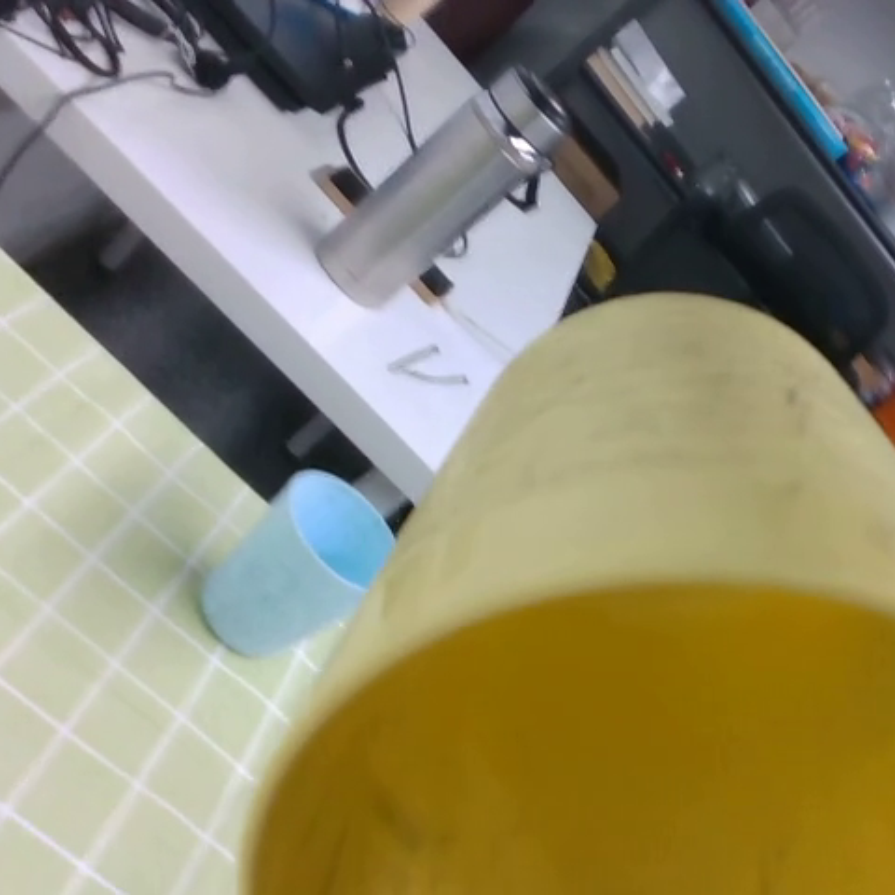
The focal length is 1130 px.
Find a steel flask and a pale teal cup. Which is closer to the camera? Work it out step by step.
Steel flask: at (439, 187), depth ≈ 110.8 cm
Pale teal cup: at (301, 562), depth ≈ 73.4 cm
Compare the depths: 73.4 < 110.8
Closer: pale teal cup
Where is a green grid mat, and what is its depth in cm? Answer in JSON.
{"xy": [56, 618], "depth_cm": 66.4}
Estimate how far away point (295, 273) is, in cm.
111.3
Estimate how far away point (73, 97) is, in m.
0.983
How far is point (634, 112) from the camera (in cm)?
278.0
